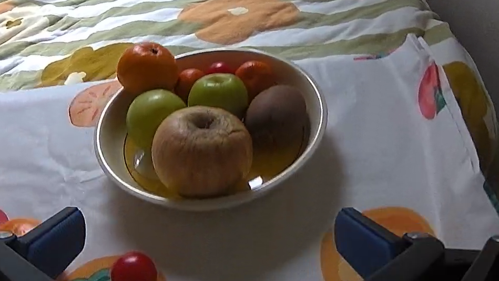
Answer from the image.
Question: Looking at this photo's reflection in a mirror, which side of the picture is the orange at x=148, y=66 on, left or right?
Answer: Right

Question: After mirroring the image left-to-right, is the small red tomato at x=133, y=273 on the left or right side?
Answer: Right

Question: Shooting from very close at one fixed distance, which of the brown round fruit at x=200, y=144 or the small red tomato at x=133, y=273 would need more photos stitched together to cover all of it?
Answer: The brown round fruit

